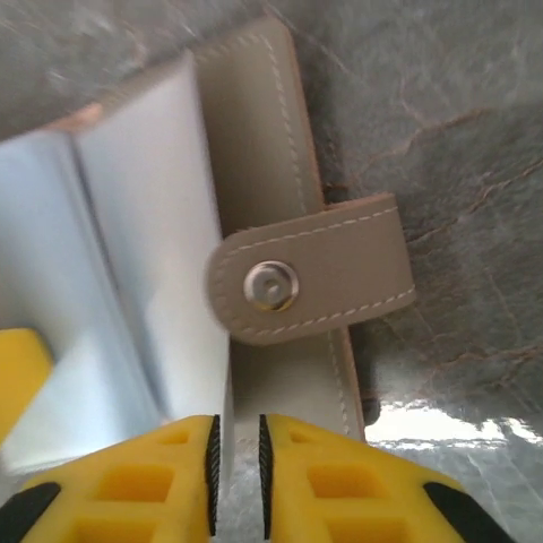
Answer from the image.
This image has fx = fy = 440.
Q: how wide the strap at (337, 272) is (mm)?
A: 23
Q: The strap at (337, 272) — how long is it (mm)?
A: 40
